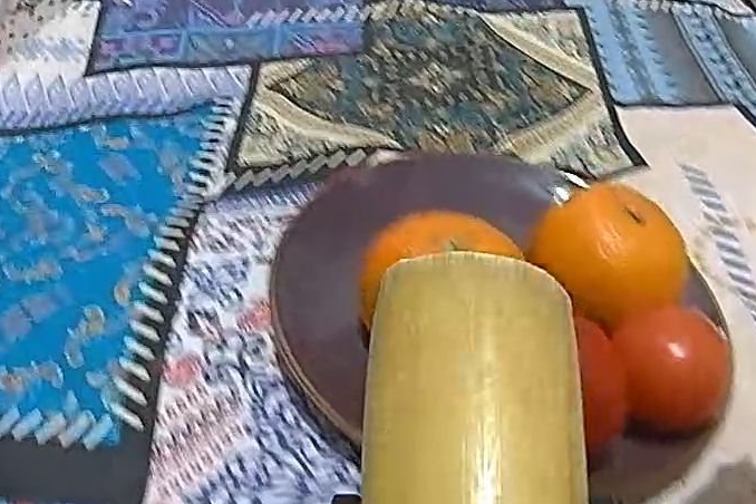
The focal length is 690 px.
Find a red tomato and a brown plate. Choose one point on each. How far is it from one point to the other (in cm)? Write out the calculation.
Red tomato: at (677, 358), depth ~ 23.4 cm
Brown plate: at (318, 262), depth ~ 27.4 cm
Difference across the image ~ 14.1 cm
Depth difference = 27.4 - 23.4 = 4.0 cm
Total distance = sqrt(difference across the image**2 + depth difference**2) = sqrt(14.1**2 + 4.0**2) = 14.7 cm
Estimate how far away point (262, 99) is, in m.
0.392
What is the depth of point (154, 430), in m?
0.229
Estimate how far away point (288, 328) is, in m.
0.240
